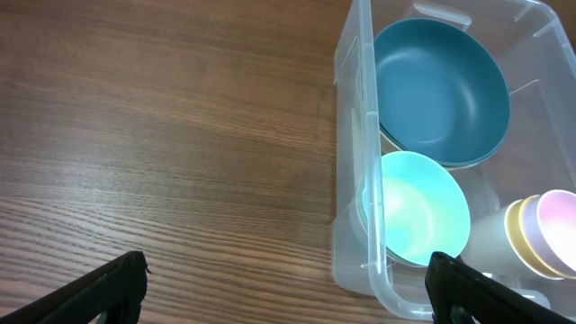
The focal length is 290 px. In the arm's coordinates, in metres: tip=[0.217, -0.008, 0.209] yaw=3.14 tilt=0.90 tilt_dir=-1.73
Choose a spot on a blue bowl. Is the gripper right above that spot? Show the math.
Blue bowl: pixel (441, 84)
Where the gripper would land: (242, 286)
Error right in the image ≈ 0.260 m
Error up in the image ≈ 0.268 m
Image right, in the arm's axes = (cos(yaw), sin(yaw)) = (cos(3.14), sin(3.14)) = (-1.000, 0.002)
Image up, in the arm's axes = (-sin(yaw), cos(yaw)) = (-0.002, -1.000)
Move = error right × image right + error up × image up = 0.260 × (-1.000, 0.002) + 0.268 × (-0.002, -1.000) = (-0.261, -0.267) m
New position = tip + move = (0.217, -0.008) + (-0.261, -0.267) = (-0.044, -0.275) m
Distance to move = √((-0.261)² + (-0.267)²) = 0.373 m
Lined up (within 0.02 m)? 0.373 ≥ 0.02, so no
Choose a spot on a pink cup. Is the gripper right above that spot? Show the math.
Pink cup: pixel (549, 216)
Where the gripper would land: (242, 286)
Error right in the image ≈ 0.258 m
Error up in the image ≈ 0.056 m
Image right, in the arm's axes = (cos(yaw), sin(yaw)) = (cos(3.14), sin(3.14)) = (-1.000, 0.002)
Image up, in the arm's axes = (-sin(yaw), cos(yaw)) = (-0.002, -1.000)
Move = error right × image right + error up × image up = 0.258 × (-1.000, 0.002) + 0.056 × (-0.002, -1.000) = (-0.258, -0.055) m
New position = tip + move = (0.217, -0.008) + (-0.258, -0.055) = (-0.041, -0.063) m
Distance to move = √((-0.258)² + (-0.055)²) = 0.264 m
Lined up (within 0.02 m)? 0.264 ≥ 0.02, so no
